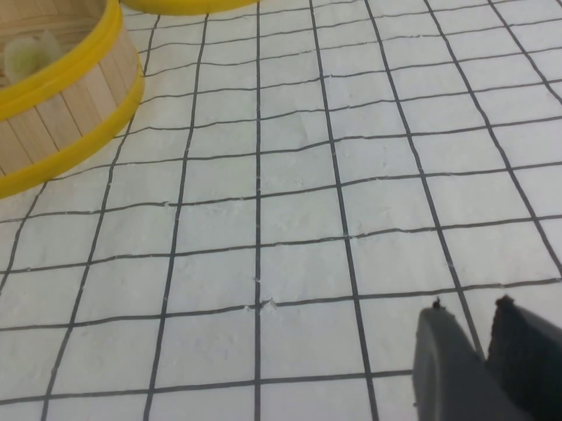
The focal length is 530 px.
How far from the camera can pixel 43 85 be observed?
0.327 metres

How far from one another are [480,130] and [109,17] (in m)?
0.263

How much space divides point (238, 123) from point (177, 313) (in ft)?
0.518

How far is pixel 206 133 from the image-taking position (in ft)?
1.231

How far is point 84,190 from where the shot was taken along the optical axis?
34.8 cm

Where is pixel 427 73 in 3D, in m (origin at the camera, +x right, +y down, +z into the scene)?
(0.104, -0.098, 0.389)

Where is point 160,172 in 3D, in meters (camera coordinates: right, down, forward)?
(-0.081, -0.026, 0.352)

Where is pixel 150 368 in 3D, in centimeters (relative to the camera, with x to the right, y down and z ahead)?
(-6.3, 7.6, 25.3)

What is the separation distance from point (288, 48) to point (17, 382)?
1.034 ft

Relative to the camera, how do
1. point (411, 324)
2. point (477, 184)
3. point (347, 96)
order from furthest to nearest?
point (347, 96) → point (477, 184) → point (411, 324)

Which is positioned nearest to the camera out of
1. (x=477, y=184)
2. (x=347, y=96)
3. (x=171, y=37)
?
(x=477, y=184)

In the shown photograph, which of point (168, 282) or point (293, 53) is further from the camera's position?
point (293, 53)

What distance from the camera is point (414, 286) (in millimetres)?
266

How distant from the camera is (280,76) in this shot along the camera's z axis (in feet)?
1.350

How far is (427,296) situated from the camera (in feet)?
0.856

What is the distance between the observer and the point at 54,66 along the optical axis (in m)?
0.332

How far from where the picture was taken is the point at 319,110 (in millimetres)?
376

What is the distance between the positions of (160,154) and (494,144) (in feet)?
0.706

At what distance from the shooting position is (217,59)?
0.442 metres

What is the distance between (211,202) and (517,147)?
0.185 m

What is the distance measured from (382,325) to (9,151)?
0.258 m

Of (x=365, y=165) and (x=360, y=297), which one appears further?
(x=365, y=165)

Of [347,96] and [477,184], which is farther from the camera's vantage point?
[347,96]
